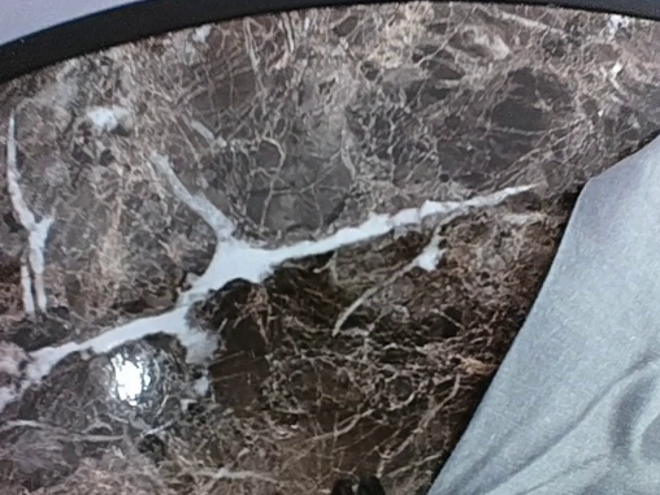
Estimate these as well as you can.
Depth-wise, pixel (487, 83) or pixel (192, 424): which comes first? pixel (192, 424)
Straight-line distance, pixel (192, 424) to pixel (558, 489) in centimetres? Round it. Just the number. 13
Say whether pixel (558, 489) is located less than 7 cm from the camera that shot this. No
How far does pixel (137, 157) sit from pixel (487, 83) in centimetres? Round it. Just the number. 12
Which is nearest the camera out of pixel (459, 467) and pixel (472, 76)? pixel (459, 467)
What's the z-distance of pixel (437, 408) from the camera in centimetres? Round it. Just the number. 13
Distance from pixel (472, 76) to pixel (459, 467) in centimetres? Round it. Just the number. 13
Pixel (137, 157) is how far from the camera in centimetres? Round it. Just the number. 13
